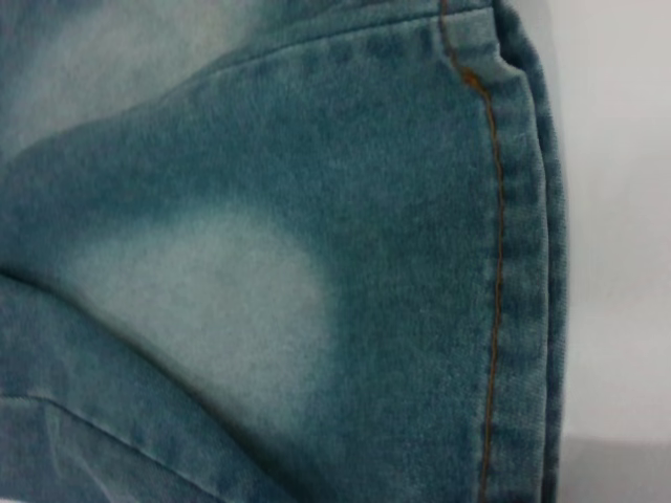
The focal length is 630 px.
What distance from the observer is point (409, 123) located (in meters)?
0.205

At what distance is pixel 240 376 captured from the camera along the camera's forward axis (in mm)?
233

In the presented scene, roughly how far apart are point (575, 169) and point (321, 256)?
3.42 inches

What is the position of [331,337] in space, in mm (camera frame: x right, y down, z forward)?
(-4, 29, 217)

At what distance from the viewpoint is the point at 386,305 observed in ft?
0.681

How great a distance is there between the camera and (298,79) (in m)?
0.216

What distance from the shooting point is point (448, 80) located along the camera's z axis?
7.80 inches

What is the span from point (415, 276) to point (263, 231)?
0.205 feet

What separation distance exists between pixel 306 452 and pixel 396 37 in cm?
14.0

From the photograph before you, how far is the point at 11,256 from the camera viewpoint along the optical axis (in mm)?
304

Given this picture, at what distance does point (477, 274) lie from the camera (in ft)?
0.637

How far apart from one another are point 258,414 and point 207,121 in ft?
0.359

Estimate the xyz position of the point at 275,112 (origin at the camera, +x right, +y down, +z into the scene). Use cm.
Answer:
(-2.4, -4.9, 22.2)

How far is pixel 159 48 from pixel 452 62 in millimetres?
145

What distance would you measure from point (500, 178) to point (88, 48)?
0.220 meters

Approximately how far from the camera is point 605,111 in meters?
0.182

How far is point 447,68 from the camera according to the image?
197mm

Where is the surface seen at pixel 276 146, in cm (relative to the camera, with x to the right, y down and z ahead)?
(-2.4, -3.8, 22.7)
